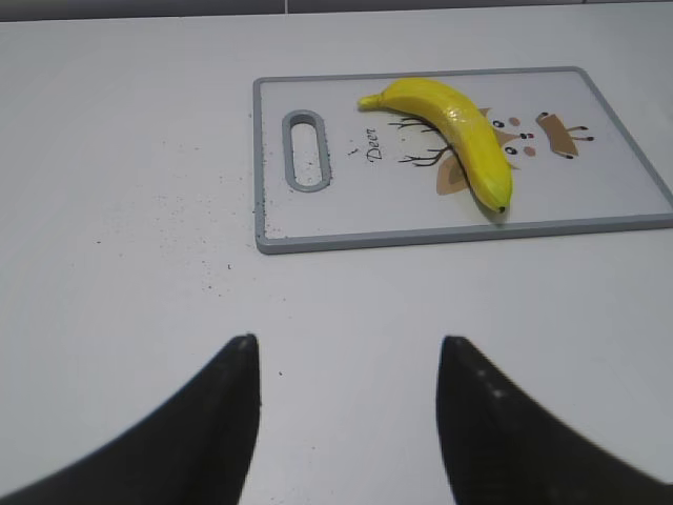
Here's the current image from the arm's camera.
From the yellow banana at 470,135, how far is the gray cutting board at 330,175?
123 mm
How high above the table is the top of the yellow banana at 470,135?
38 mm
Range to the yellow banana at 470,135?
436 mm
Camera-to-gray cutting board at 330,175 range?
447 mm
